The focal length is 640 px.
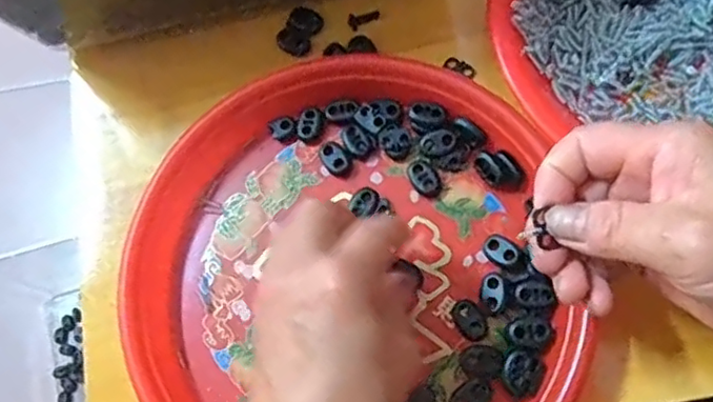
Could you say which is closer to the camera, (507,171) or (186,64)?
(507,171)

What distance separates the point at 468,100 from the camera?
342 mm

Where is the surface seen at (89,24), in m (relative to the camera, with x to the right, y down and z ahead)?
(-0.160, -0.106, 0.384)

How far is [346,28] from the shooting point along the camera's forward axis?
388 mm

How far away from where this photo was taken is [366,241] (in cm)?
26.6

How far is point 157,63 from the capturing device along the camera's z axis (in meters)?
0.40

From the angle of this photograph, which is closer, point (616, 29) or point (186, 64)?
point (616, 29)

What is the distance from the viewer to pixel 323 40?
389 millimetres

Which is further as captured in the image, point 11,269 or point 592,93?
point 11,269

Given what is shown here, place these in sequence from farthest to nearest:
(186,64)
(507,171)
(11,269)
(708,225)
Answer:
(11,269) > (186,64) > (507,171) > (708,225)

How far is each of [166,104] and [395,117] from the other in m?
0.14

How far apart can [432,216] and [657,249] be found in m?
0.14

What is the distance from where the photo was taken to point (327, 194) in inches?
14.18

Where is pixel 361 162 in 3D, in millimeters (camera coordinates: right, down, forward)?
(3, -22, 361)

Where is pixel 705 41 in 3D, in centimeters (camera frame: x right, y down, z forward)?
(18.8, -8.6, 34.6)

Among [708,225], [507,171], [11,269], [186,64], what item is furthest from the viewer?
[11,269]

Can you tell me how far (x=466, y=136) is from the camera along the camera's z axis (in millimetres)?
349

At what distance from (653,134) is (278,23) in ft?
0.77

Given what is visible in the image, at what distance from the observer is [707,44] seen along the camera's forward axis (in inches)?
13.60

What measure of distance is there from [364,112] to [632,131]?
15.3cm

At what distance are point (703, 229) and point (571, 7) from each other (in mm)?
181

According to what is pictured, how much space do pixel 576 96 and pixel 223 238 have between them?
0.21m

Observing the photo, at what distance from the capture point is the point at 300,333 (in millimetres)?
247
